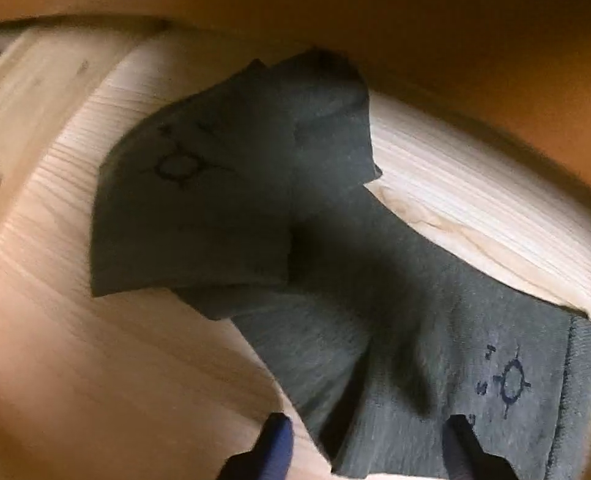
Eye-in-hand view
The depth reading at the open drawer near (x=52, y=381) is 0.129 m.
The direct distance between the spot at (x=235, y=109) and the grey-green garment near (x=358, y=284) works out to 0.079 m.
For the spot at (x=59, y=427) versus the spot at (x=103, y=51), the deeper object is the spot at (x=103, y=51).
